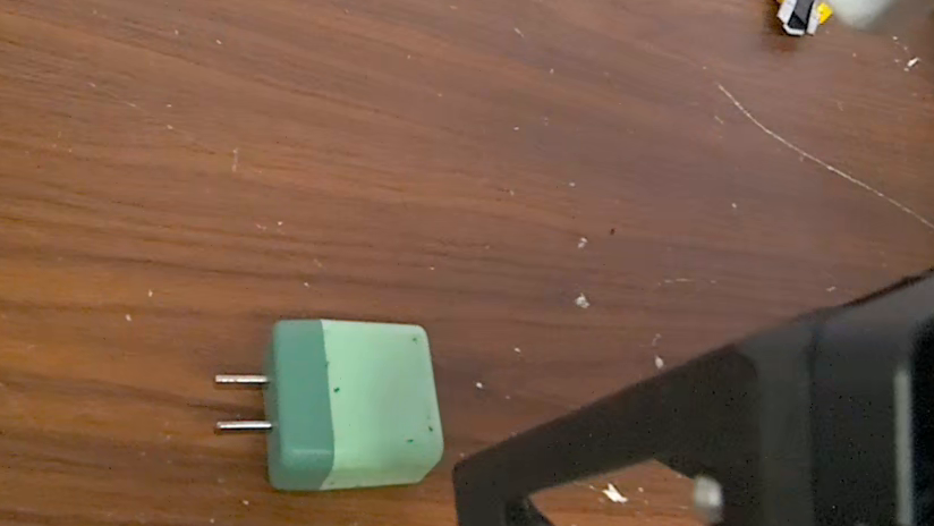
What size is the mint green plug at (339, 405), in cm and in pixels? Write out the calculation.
Actual size ≈ 4.8 cm
Opposite edges: (265, 405), (438, 405)
Apparent size = 438 − 265 = 173 px
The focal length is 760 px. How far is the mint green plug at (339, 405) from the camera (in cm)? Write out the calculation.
Distance from the camera = focal length × actual size ÷ apparent size = 760 × 4.8 ÷ 173 = 21.1 cm
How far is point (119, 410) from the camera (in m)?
0.219
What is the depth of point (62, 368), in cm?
22.0
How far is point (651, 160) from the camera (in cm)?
31.2
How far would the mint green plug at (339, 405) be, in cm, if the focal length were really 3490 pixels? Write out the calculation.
Distance from the camera = focal length × actual size ÷ apparent size = 3490 × 4.8 ÷ 173 = 96.8 cm
